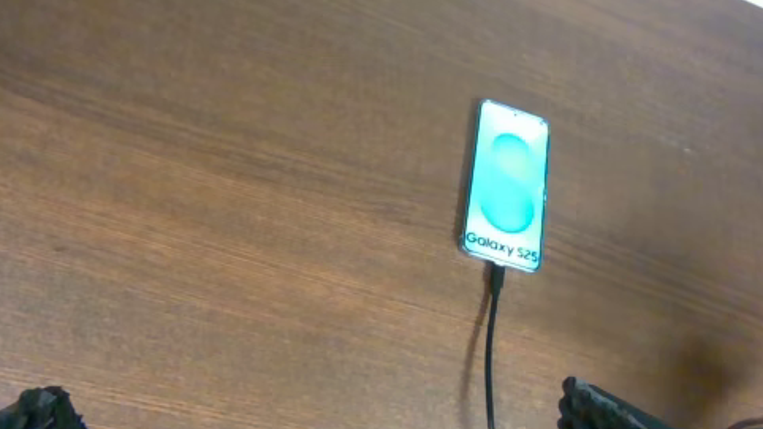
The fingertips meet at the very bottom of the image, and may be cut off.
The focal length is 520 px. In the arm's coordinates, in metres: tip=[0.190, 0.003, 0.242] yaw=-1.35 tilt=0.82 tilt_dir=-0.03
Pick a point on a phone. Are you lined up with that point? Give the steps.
Phone: at (504, 223)
Going straight down, the gripper lands at: (219, 408)
Offset right in the image: about 0.218 m
Offset up in the image: about 0.144 m
Image right, in the arm's axes = (cos(yaw), sin(yaw)) = (cos(-1.35), sin(-1.35)) = (0.219, -0.976)
Image up, in the arm's axes = (-sin(yaw), cos(yaw)) = (0.976, 0.219)
Move = offset right * image right + offset up * image up = 0.218 * (0.219, -0.976) + 0.144 * (0.976, 0.219) = (0.188, -0.181) m
Goal = tip + move = (0.190, 0.003) + (0.188, -0.181) = (0.378, -0.178) m
Length of the move = sqrt(0.188^2 + (-0.181)^2) = 0.261 m
Lined up (within 0.02 m)? 0.261 >= 0.02, so no
